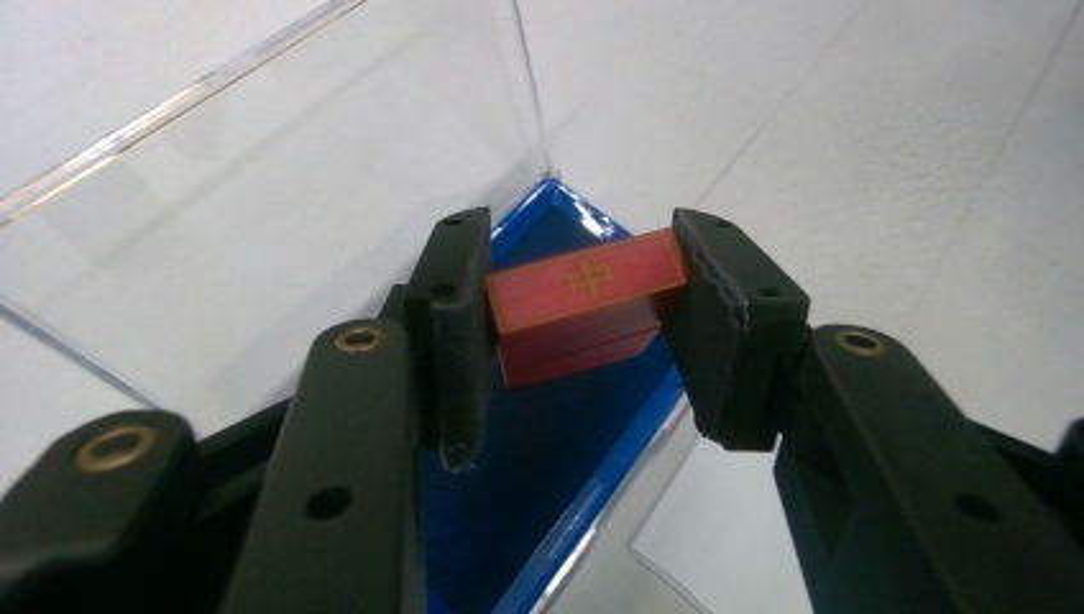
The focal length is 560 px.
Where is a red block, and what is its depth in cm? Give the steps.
Pixel: (581, 303)
Endpoints: (500, 332), (686, 282)
Span in the image = √((686 - 500)² + (332 - 282)²) = 193 px
True span ≈ 3.5 cm
Distance from the camera = focal length × true span / span in the image = 560 × 3.5 / 193 = 10.2 cm
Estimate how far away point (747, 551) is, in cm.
17.1
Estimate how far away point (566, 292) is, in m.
0.10
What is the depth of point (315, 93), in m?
0.23
